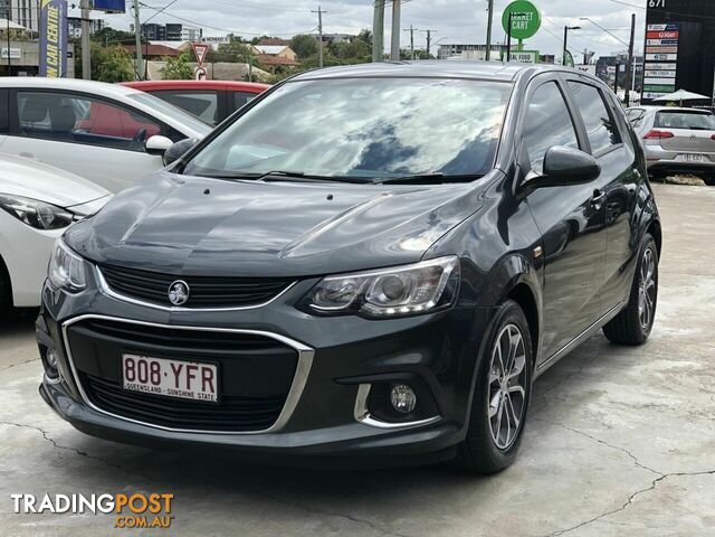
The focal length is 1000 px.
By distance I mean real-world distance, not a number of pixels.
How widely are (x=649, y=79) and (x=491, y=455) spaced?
4773cm

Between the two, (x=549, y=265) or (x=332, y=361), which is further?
(x=549, y=265)

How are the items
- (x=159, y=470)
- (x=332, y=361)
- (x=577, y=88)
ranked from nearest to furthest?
(x=332, y=361), (x=159, y=470), (x=577, y=88)

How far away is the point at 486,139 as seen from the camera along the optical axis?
4148 millimetres

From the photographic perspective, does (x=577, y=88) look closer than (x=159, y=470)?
No

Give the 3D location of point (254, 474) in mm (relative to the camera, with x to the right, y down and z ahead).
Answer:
(-389, 776, 3756)

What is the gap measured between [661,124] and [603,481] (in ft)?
51.0

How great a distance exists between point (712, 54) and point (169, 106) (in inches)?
1812

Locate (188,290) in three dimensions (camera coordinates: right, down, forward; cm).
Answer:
(-55, 7, 326)

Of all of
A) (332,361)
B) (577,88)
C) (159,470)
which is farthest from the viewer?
(577,88)

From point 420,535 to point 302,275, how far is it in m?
0.93

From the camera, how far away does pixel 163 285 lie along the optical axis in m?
3.31

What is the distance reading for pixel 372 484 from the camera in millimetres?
3674

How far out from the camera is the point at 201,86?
10539 mm

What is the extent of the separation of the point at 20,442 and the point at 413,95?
2.25m

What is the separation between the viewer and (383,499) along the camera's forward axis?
355cm

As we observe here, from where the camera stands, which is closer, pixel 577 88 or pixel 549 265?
pixel 549 265

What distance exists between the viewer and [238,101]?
10.6 meters

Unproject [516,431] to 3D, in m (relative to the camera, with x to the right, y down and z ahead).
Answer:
(0.62, 0.63, 3.89)

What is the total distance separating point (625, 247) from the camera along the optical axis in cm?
528

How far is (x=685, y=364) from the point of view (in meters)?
5.55

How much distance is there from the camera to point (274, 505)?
3473mm

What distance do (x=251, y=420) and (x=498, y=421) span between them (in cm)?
100
